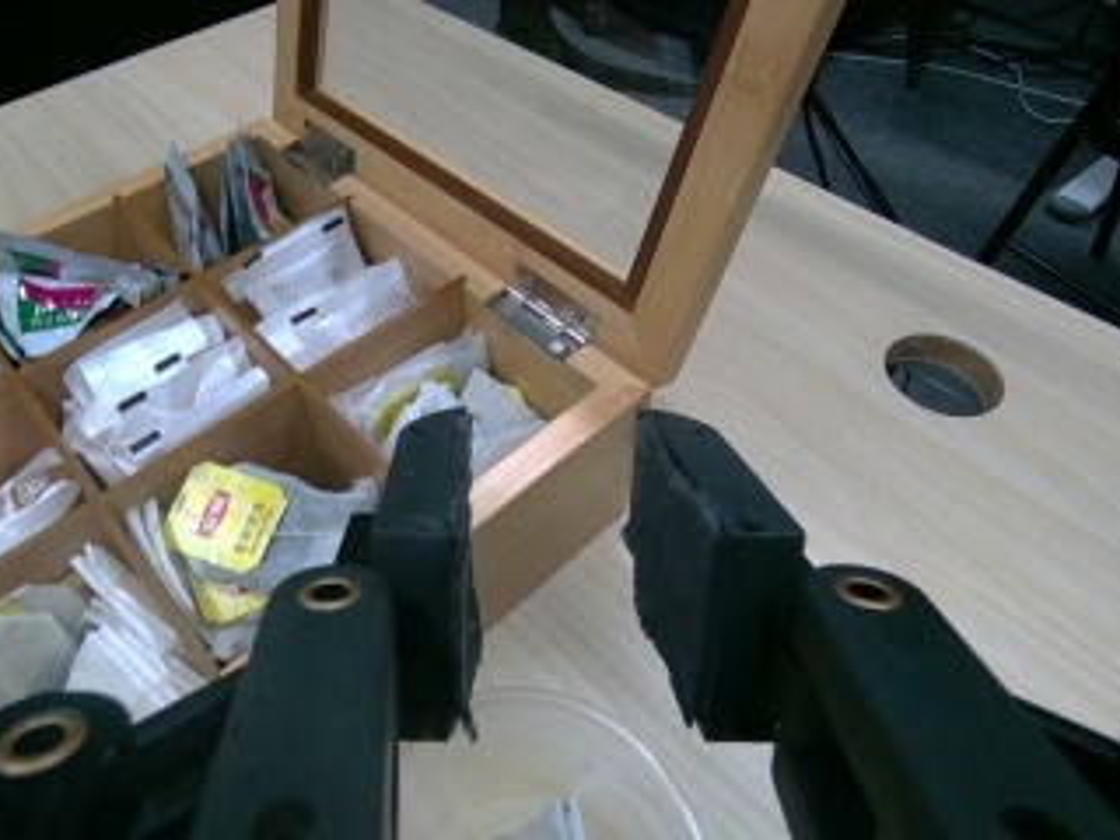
Operator: What's the z-distance of the hinge @ column 533, row 306 from the camera? (Unit: centimeters) Round it.
Robot: The camera is 27 cm from the hinge @ column 533, row 306.
Operator: Estimate the hinge @ column 533, row 306's real width, not how big it looks in the image. (Unit: centimeters) Round it.
Robot: That'd be about 2 cm.
Operator: Q: distance between the box @ column 586, row 313 and the lid @ column 593, row 187? (Unit: centimeters) Round it.
Robot: ~4 cm
